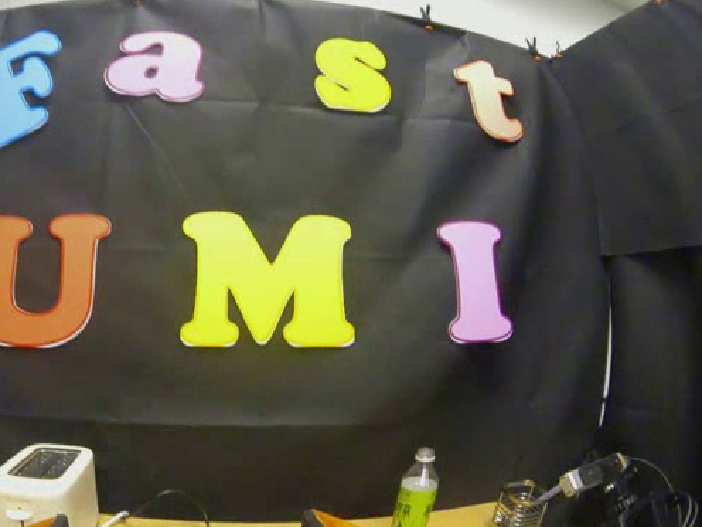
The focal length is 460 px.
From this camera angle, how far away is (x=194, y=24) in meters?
1.002

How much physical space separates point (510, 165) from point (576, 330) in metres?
0.477

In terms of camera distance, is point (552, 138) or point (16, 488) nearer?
point (16, 488)

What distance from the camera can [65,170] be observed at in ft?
2.651

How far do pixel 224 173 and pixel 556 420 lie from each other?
1.004m

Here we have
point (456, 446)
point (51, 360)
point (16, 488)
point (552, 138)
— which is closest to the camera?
point (16, 488)

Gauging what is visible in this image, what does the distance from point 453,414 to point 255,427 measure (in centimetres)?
43.0

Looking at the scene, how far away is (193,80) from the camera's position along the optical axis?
951 mm

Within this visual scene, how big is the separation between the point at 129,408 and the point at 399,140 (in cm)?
90.0

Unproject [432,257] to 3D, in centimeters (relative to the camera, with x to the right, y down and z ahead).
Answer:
(18.1, -1.9, 99.1)

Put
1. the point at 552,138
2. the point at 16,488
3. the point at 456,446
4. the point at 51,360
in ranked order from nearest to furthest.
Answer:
the point at 16,488, the point at 51,360, the point at 456,446, the point at 552,138

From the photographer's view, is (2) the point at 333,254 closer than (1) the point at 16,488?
No

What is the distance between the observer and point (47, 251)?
75.0 cm

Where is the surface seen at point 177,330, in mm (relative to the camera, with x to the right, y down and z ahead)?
(-327, 144, 803)

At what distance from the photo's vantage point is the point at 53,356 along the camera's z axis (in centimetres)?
71.1

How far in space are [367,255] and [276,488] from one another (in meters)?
0.568

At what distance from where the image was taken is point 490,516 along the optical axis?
80.2 centimetres

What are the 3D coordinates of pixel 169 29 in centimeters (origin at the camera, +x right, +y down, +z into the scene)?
(-40.0, -71.8, 97.8)

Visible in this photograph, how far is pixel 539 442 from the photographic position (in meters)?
0.960

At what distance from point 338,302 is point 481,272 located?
34.8 centimetres

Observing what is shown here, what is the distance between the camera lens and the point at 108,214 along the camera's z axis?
0.812 meters

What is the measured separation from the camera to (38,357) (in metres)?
0.700

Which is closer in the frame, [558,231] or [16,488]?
[16,488]
